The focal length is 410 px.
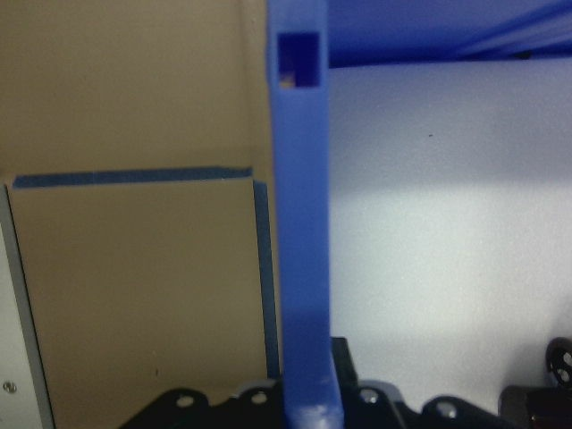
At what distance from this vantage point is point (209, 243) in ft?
1.034

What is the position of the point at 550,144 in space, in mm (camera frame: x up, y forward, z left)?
(49, 291, -185)

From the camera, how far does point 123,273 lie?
0.321m

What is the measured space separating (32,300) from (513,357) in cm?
38.4

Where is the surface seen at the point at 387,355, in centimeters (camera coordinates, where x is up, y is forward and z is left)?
(-11.1, 32.5, -7.7)

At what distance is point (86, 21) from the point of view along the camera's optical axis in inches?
11.18

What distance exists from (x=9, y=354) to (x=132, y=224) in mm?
156

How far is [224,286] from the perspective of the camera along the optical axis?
0.322 m

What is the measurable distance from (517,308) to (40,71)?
0.394 metres

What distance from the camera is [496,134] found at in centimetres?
29.0

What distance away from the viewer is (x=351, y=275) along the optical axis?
31.1cm

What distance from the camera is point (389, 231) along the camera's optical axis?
0.304 meters

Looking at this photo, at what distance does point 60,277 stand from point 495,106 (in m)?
0.347

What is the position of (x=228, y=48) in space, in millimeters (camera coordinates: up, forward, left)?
(115, 287, 43)

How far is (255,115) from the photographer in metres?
0.296

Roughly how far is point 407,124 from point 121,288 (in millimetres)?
248

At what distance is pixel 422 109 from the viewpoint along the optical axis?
0.938 feet

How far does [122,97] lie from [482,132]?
0.838 ft
